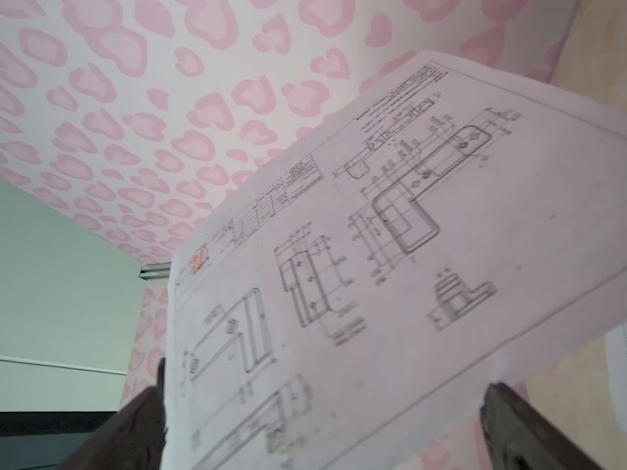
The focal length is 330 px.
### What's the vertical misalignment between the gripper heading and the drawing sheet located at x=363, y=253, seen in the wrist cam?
11 mm up

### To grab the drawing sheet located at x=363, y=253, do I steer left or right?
right

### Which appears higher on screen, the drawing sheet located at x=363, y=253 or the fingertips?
the drawing sheet located at x=363, y=253

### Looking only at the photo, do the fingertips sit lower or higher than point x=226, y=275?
lower

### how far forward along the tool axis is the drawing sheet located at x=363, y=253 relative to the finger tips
roughly 58 mm

